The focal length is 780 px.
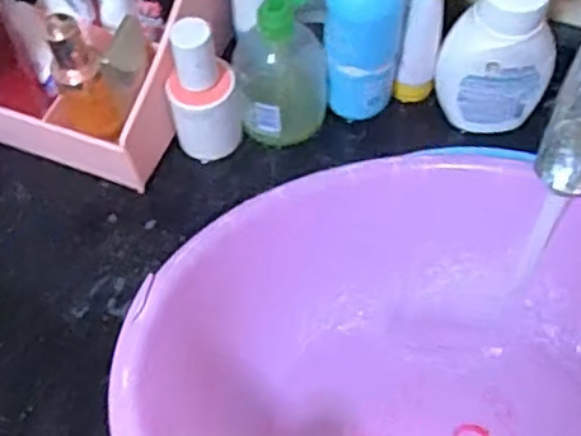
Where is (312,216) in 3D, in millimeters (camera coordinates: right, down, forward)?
(15, -1, 543)

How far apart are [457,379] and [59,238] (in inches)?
12.10

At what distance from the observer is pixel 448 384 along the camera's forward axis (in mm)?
504

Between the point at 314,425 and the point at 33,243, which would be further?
the point at 33,243

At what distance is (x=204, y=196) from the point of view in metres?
0.602

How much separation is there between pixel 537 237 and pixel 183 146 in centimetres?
27.8

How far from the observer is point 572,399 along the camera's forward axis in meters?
0.482

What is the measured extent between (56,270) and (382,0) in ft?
1.003

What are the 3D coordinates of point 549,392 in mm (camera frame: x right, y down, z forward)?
(162, 109, 488)

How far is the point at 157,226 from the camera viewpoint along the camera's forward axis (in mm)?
587

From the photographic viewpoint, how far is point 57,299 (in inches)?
22.11

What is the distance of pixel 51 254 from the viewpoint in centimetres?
57.8

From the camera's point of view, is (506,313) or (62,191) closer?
(506,313)

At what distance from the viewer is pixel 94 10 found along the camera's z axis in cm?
57.5

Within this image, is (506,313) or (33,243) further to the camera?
(33,243)

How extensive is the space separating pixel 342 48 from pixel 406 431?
269 mm

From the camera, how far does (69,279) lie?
56.8cm

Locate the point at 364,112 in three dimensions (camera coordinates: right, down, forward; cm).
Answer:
(5.8, -8.3, 61.7)

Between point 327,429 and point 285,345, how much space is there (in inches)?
2.77

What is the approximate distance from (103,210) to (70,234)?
0.031m

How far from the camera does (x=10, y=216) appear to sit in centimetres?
59.5
